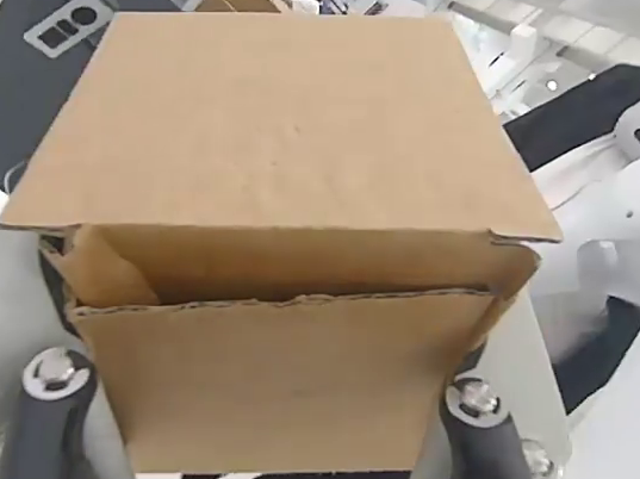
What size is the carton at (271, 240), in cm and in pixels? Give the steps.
Real span ~ 7.7 cm
Edges: (38, 244), (558, 237)
Span in the image = sqrt((558 - 38)**2 + (244 - 237)**2) = 520 px
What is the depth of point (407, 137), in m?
0.099
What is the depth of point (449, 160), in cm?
9.4
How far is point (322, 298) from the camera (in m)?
0.093
